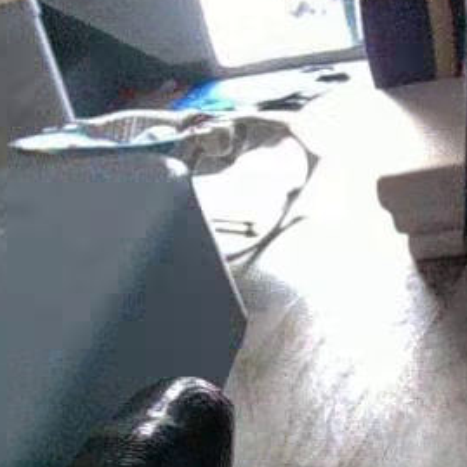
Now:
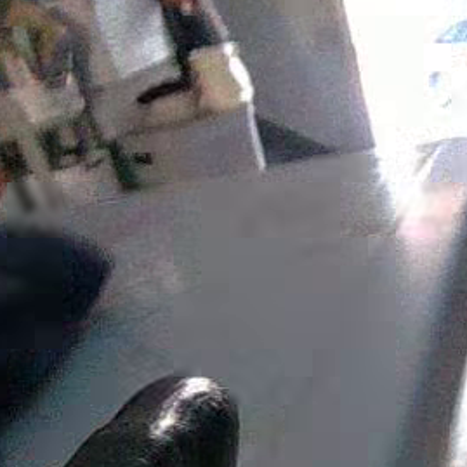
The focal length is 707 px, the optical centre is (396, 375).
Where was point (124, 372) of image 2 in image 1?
out of view
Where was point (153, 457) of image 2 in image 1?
on the gripper
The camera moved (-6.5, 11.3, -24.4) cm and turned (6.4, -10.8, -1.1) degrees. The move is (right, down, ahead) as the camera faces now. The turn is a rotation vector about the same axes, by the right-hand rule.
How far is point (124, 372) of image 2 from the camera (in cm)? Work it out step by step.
In image 1: out of view, so can't triangulate
Depth by eye ≈ 24.6 cm
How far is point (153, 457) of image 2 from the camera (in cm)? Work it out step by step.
In image 1: it moves with the camera, so can't triangulate
Depth by eye ≈ 7.3 cm
